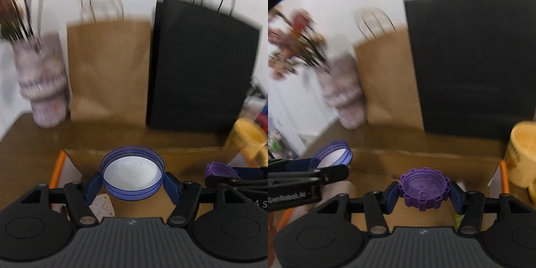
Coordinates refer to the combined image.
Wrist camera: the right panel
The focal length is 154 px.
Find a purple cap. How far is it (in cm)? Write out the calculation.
Location: (424, 191)
Endpoints: (399, 192), (448, 186)
Size in pixels = √((448 - 399)² + (192 - 186)²) = 49 px
Physical size ≈ 4.3 cm
Distance from the camera = focal length × physical size / size in pixels = 154 × 4.3 / 49 = 13.5 cm
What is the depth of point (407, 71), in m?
0.319
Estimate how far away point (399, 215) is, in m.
0.232
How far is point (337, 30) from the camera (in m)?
0.325
